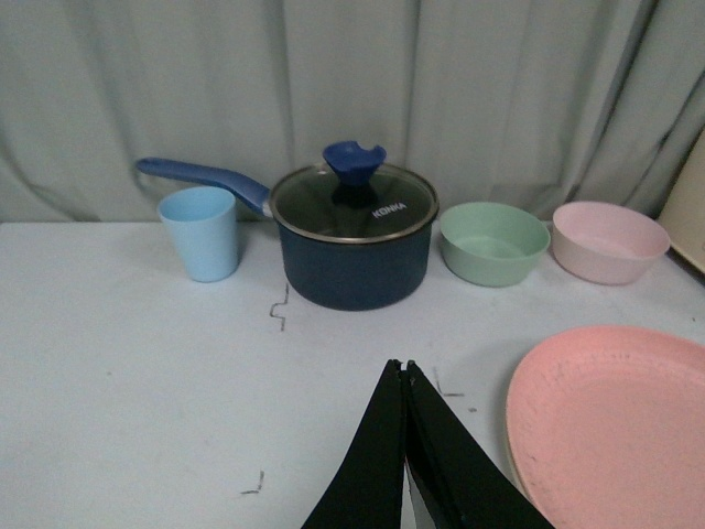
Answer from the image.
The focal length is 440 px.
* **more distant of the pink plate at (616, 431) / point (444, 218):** point (444, 218)
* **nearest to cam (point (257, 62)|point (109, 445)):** point (109, 445)
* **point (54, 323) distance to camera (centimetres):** 43.2
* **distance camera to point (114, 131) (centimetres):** 47.4
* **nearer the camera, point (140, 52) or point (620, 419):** point (620, 419)
